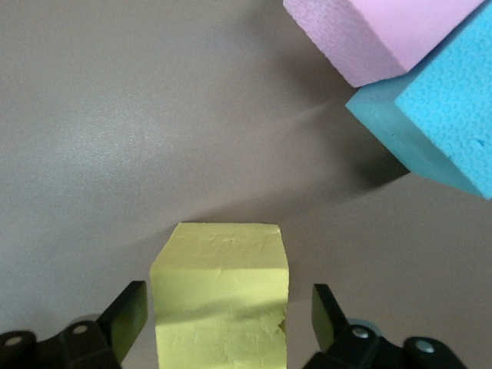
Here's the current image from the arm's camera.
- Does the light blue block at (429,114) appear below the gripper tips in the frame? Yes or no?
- No.
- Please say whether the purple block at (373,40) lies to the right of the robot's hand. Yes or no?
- Yes.
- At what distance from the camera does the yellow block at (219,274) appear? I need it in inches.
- 5.2 inches.
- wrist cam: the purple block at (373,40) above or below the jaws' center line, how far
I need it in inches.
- 4.8 inches up.
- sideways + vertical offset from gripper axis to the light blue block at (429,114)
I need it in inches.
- 3.1 inches right, 3.7 inches up.
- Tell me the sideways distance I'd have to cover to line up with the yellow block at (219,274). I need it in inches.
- 0.1 inches left.
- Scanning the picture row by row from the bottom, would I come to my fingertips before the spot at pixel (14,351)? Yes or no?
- No.
